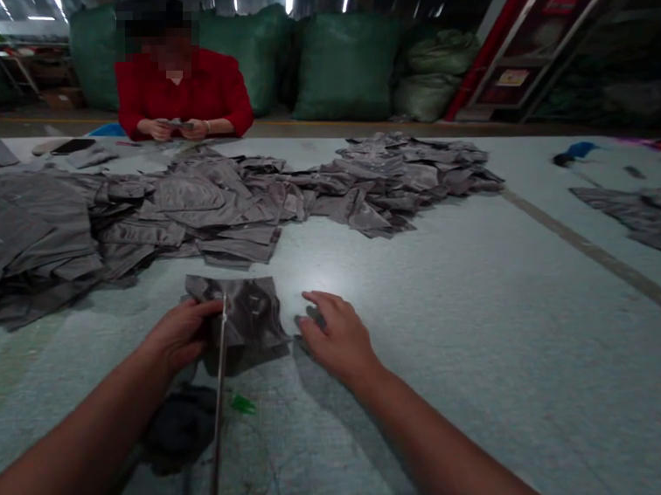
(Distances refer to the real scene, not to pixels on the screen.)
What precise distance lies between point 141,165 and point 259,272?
0.630 metres

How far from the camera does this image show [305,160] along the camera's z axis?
81.9 centimetres

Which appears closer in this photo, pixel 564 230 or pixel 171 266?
pixel 171 266

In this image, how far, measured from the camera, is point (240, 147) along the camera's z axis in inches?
33.95

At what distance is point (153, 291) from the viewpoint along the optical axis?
0.385 metres

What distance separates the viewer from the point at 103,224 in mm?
377

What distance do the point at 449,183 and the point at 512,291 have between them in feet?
1.147

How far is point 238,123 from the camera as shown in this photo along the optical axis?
886 millimetres

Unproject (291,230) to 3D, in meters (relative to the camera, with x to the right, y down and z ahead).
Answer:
(-0.082, -0.048, 0.548)

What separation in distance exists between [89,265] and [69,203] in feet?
0.459

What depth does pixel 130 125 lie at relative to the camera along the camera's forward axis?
2.487 ft

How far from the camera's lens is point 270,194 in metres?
0.555

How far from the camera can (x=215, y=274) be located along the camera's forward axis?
0.430 m

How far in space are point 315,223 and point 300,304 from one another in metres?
0.239

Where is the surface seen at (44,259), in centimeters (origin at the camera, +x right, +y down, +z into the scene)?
(-39.1, 2.7, 30.8)

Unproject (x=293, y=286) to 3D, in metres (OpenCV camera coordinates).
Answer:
(-0.063, 0.080, 0.441)

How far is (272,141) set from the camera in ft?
3.140

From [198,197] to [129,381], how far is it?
1.337 ft

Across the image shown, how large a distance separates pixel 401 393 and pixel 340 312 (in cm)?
10.7
